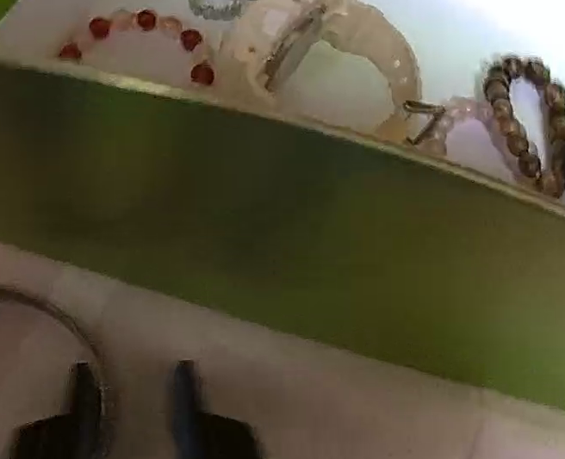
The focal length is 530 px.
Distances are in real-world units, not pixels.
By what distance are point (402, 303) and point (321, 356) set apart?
0.113 ft

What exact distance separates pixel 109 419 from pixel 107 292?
33mm

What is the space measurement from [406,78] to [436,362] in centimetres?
8.6

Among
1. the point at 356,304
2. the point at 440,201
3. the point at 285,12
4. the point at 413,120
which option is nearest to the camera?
the point at 440,201

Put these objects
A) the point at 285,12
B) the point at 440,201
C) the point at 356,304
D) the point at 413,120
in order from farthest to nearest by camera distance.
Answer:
1. the point at 413,120
2. the point at 285,12
3. the point at 356,304
4. the point at 440,201

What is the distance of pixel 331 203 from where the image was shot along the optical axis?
0.085m

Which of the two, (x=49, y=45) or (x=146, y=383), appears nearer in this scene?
(x=146, y=383)

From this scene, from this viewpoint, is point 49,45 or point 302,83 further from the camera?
point 302,83

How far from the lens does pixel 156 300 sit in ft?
0.433

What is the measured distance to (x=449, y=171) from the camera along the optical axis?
0.239 ft

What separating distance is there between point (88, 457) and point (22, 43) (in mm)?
122

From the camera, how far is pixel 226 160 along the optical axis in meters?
0.082

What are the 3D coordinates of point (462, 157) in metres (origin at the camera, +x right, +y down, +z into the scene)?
(0.063, -0.024, 0.176)

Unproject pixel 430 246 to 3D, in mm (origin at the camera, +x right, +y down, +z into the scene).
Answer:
(25, 3, 88)

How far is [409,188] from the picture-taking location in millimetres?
78

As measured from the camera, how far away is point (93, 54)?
0.567ft

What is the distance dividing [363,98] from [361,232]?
0.106 metres

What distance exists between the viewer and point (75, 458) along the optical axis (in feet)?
0.266

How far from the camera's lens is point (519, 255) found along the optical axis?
0.083 meters

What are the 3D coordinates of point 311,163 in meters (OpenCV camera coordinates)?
(0.004, -0.010, 0.078)

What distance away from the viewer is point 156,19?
186 mm

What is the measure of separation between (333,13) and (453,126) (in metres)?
0.061
